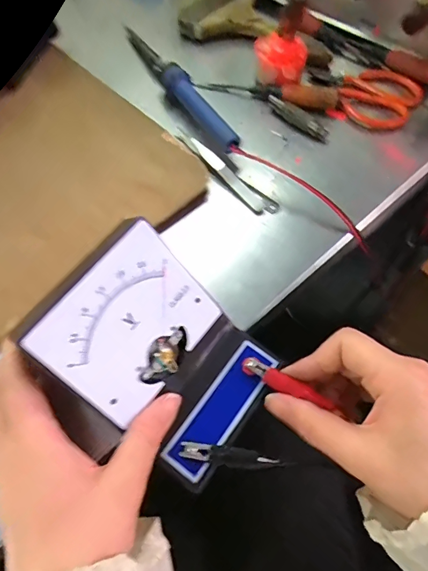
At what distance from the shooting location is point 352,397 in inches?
10.81

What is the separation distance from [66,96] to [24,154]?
8.1cm

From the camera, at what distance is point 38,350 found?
0.21m

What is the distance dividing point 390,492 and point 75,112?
0.40 meters

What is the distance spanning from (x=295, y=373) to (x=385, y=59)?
357mm

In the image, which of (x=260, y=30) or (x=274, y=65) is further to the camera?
(x=260, y=30)

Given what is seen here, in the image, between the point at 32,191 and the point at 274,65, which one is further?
the point at 274,65

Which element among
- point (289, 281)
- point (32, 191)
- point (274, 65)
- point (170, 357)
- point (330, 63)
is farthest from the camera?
point (330, 63)

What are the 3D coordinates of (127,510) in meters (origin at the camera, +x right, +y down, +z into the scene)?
(-0.043, 0.113, 0.217)

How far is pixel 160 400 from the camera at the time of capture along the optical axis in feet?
0.82

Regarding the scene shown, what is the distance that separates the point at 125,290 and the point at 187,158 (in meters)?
0.17

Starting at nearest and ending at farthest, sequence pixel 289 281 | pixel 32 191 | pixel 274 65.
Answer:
pixel 289 281 → pixel 32 191 → pixel 274 65

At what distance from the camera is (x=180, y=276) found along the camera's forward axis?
25.9 cm

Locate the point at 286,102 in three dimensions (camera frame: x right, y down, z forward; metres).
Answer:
(0.068, -0.171, 0.402)

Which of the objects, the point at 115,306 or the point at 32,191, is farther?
the point at 32,191

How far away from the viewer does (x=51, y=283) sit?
0.32 meters

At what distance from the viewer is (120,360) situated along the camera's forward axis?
9.45 inches

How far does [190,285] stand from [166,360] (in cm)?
4.8

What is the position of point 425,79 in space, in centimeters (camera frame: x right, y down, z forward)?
(20.4, -19.9, 41.4)

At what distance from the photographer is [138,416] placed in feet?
0.81

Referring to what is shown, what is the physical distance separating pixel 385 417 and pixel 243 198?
0.677 ft

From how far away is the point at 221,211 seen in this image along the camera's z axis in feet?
1.18

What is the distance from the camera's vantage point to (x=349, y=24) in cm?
44.8
